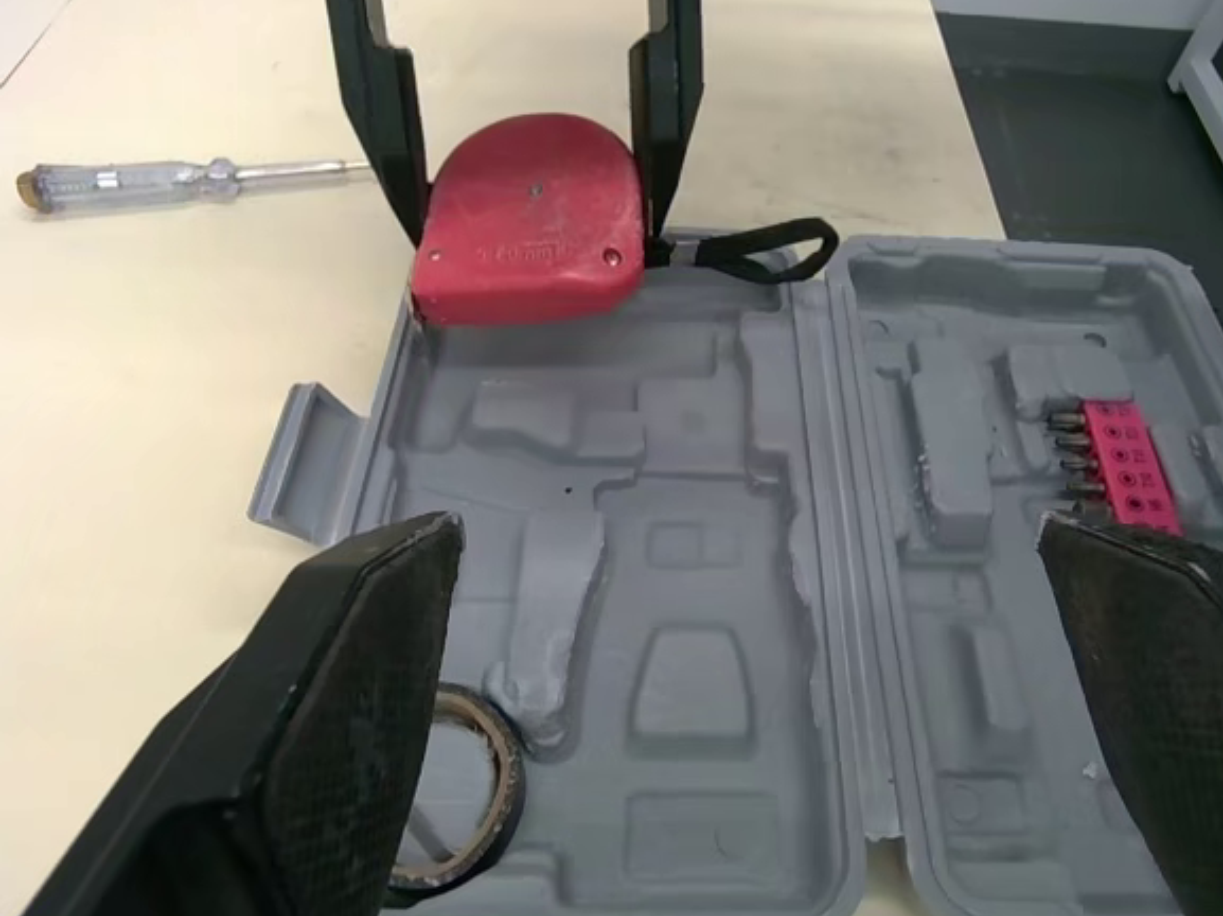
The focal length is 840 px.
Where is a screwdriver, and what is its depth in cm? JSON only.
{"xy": [49, 189], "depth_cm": 29.5}
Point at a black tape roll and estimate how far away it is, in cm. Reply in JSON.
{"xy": [458, 705], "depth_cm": 18.7}
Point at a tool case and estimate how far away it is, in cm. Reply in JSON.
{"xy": [755, 605], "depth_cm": 21.0}
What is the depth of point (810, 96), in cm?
34.9
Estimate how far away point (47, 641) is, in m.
0.205
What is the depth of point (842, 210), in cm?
30.7
